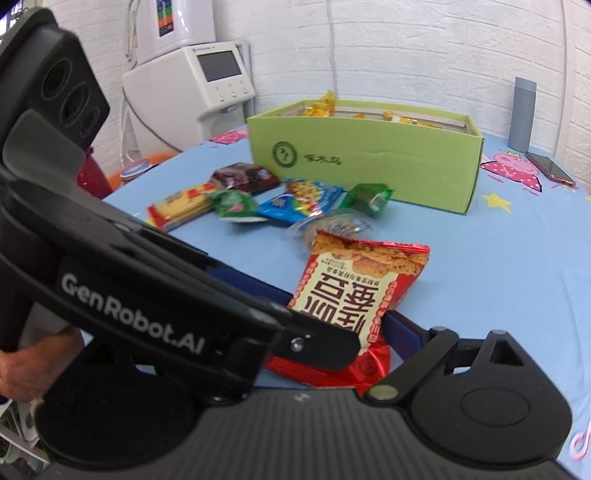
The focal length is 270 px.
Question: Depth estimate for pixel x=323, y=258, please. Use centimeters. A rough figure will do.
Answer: 16 cm.

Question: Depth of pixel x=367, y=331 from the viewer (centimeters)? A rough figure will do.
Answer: 14 cm.

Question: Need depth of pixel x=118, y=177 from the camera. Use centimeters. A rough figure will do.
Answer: 72 cm.

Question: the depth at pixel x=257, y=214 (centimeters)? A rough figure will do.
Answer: 27 cm.

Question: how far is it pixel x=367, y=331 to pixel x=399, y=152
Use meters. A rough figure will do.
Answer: 0.20 m.

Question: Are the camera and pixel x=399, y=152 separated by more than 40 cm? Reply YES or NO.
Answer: NO.

